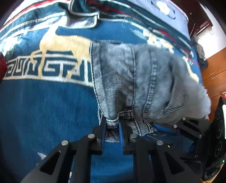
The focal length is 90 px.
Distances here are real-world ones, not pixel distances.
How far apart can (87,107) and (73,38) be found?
0.167 metres

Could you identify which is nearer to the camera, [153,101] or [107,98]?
[107,98]

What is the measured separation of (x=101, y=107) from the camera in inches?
4.18

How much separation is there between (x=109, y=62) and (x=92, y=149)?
0.352 ft

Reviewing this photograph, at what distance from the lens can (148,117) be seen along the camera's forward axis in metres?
0.133

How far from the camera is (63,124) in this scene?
117 millimetres

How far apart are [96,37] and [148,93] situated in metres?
0.179

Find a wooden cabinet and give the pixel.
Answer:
[213, 79]

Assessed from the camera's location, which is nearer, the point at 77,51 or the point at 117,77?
the point at 117,77

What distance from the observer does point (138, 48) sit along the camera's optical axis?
124mm

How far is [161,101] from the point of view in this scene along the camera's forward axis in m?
0.131

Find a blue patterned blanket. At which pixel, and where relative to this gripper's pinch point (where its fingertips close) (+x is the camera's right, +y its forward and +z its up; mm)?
(42, 105), offset (-114, -20, 20)

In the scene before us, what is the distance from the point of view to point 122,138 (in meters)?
0.075

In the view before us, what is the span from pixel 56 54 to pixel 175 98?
0.838 ft

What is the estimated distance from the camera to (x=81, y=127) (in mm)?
125

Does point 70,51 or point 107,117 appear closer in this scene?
point 107,117

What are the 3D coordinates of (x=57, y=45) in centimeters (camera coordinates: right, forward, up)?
(-12.1, 14.2, 11.7)

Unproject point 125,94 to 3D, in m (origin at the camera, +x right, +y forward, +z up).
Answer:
(0.019, 0.114, 0.002)

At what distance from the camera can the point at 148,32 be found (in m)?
0.244
